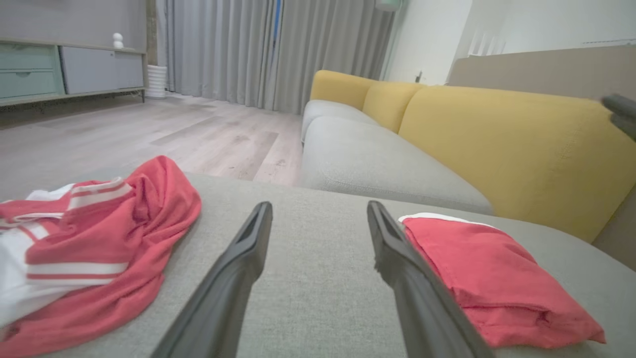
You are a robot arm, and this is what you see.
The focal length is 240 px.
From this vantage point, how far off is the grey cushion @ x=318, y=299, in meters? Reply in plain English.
The z-distance from the camera to the grey cushion @ x=318, y=299 is 0.232 m.
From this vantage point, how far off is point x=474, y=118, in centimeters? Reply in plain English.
From the viewpoint of this photo, point x=474, y=118 is 94.1 cm away.
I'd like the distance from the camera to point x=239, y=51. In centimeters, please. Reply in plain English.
Point x=239, y=51 lies at roughly 329.6 cm from the camera.
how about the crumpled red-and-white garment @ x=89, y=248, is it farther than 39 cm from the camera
No.
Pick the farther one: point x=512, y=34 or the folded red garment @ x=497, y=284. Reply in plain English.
Of the two, point x=512, y=34 and the folded red garment @ x=497, y=284, the farther is point x=512, y=34.
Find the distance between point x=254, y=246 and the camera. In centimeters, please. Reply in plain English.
The distance between the lens and point x=254, y=246 is 7.9 cm.
